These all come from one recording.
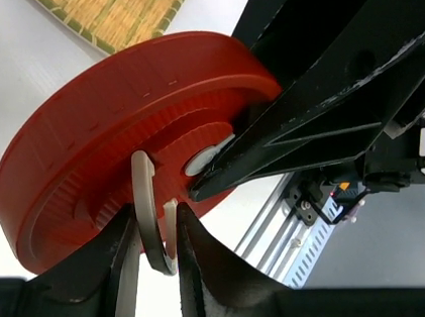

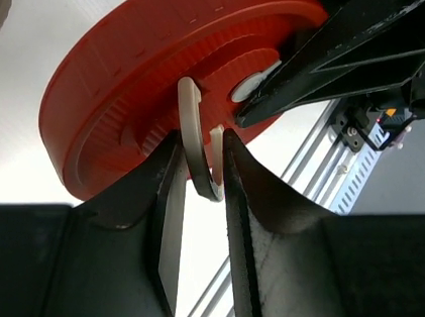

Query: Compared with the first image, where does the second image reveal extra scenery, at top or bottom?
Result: bottom
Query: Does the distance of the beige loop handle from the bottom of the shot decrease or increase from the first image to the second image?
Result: increase
